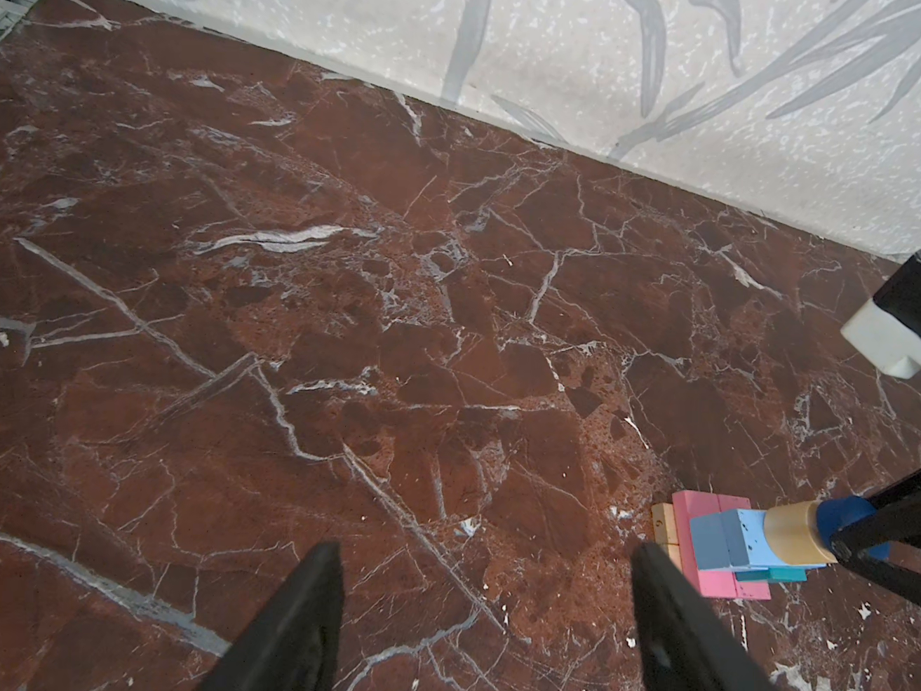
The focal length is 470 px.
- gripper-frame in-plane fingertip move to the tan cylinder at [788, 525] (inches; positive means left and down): (-6.7, 5.5)
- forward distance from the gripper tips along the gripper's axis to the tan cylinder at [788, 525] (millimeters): 125
